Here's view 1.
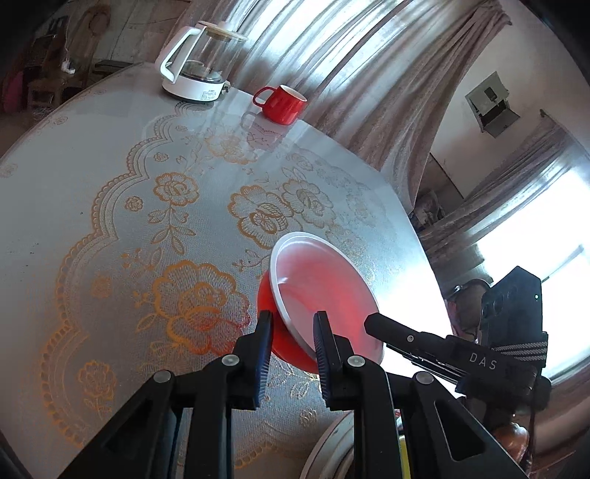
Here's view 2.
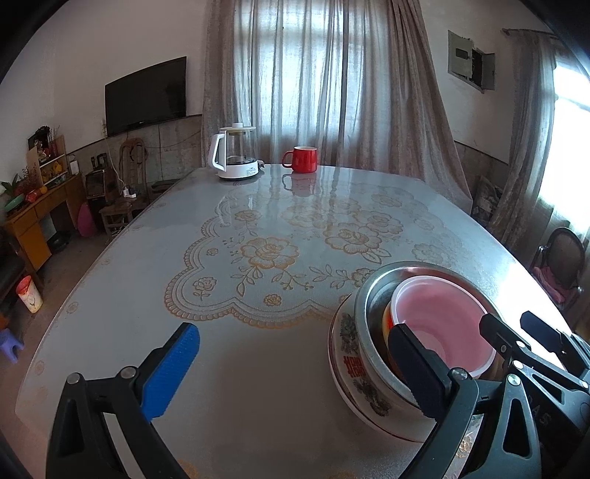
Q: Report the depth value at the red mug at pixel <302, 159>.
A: About 713 millimeters.
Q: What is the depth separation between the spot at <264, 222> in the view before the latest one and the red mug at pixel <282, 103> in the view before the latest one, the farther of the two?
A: 162 millimeters more distance.
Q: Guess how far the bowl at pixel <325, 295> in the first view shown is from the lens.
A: Close to 198 millimeters.
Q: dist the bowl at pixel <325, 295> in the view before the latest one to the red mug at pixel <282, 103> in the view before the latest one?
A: Roughly 472 millimeters.
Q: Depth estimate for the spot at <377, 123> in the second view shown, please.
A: It's roughly 1513 millimeters from the lens.
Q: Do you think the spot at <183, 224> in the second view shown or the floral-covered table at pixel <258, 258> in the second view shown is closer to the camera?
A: The floral-covered table at pixel <258, 258> in the second view shown is in front.
